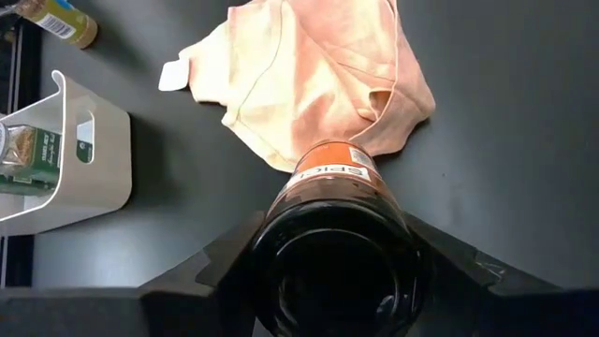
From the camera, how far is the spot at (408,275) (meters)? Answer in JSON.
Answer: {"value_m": 0.071}
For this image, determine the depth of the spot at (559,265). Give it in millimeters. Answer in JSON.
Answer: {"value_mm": 200}
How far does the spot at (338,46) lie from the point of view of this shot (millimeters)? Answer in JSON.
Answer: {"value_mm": 276}
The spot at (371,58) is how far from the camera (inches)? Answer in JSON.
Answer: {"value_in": 10.3}
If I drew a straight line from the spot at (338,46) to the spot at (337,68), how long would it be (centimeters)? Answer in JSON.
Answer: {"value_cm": 3.2}
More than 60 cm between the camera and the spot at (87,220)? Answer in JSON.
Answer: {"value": false}
